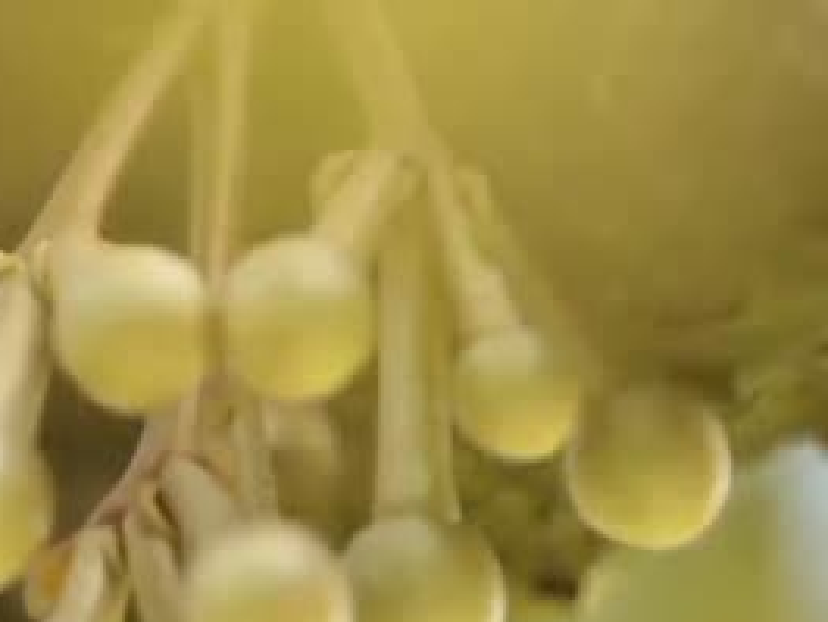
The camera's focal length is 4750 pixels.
Prompt: How far into the scene is the point at (220, 492), counting from the camera?
Response: 17.7 inches, roughly.

Prompt: Find the distance between the point at (135, 304) and the camera.
Response: Estimated at 16.9 inches.

Prompt: Depth to the thin stem at pixel (407, 386), please.
Response: About 18.0 inches from the camera.

Prompt: distance camera the point at (792, 232)
Response: 20.7 inches, roughly.

Prompt: depth of the point at (229, 404)
Response: 18.1 inches, roughly.

Prompt: What distance separates the thin stem at pixel (407, 386) from the point at (135, 304)?
Response: approx 1.6 inches

